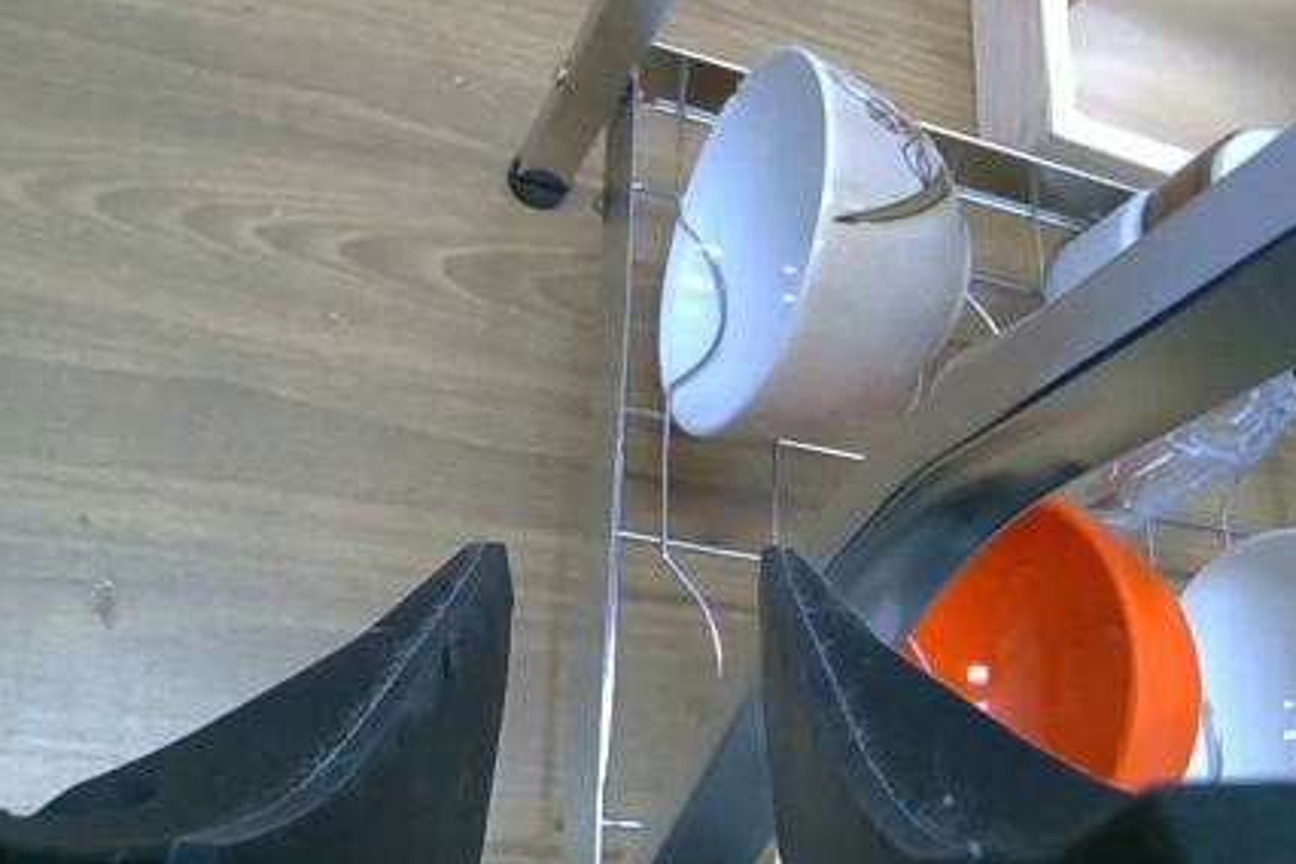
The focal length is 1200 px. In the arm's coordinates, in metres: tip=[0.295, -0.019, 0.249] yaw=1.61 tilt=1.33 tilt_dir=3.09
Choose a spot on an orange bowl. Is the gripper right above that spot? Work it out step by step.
Orange bowl: at (1057, 631)
Spot straight below the gripper: (364, 807)
Error right in the image ~ 0.177 m
Error up in the image ~ 0.046 m
Image right, in the arm's axes = (cos(yaw), sin(yaw)) = (cos(1.61), sin(1.61)) = (-0.039, 0.999)
Image up, in the arm's axes = (-sin(yaw), cos(yaw)) = (-0.999, -0.039)
Move = error right * image right + error up * image up = 0.177 * (-0.039, 0.999) + 0.046 * (-0.999, -0.039) = (-0.053, 0.175) m
Goal = tip + move = (0.295, -0.019) + (-0.053, 0.175) = (0.242, 0.156) m
Length of the move = sqrt((-0.053)**2 + 0.175**2) = 0.183 m
Lined up (within 0.02 m)? 0.183 >= 0.02, so no
